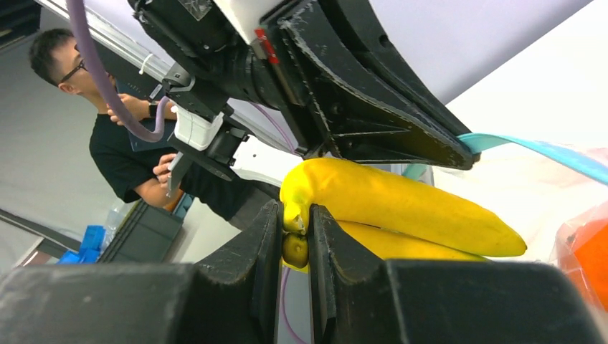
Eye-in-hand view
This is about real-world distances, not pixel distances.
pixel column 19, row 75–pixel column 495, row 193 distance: 149.3 in
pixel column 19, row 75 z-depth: 109.8 in
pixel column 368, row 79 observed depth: 6.4 in
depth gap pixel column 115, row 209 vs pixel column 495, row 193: 77.9 in
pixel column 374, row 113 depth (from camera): 7.0 in
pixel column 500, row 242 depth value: 7.3 in
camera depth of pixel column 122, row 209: 94.2 in
